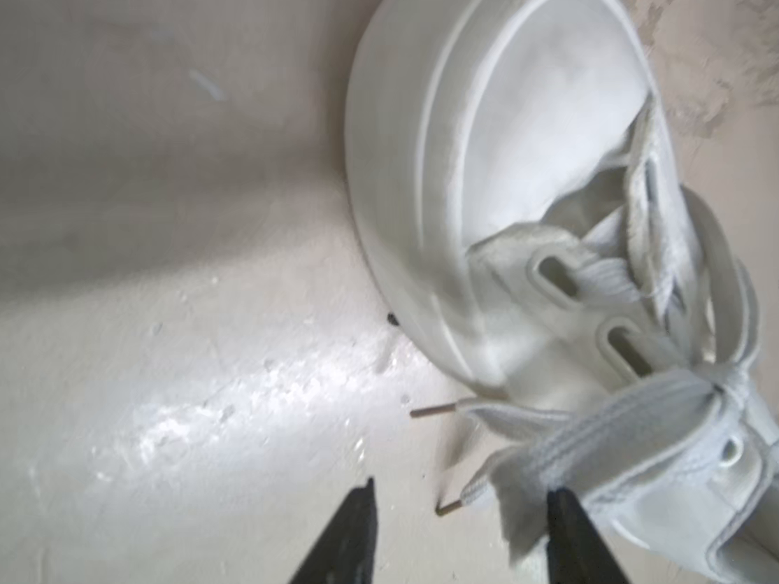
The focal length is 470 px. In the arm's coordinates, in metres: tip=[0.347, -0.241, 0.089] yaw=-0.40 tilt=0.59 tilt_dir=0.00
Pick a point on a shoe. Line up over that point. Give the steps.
Shoe: pixel (550, 261)
Going straight down, the gripper lands at: (339, 365)
Offset right in the image ~ 0.041 m
Offset up in the image ~ 0.040 m
Image right, in the arm's axes = (cos(yaw), sin(yaw)) = (cos(-0.40), sin(-0.40)) = (0.921, -0.389)
Image up, in the arm's axes = (-sin(yaw), cos(yaw)) = (0.389, 0.921)
Move = offset right * image right + offset up * image up = 0.041 * (0.921, -0.389) + 0.040 * (0.389, 0.921) = (0.053, 0.021) m
Goal = tip + move = (0.347, -0.241) + (0.053, 0.021) = (0.400, -0.220) m
Length of the move = sqrt(0.053**2 + 0.021**2) = 0.057 m
Lined up to begin with (within 0.02 m)? 0.057 >= 0.02, so no
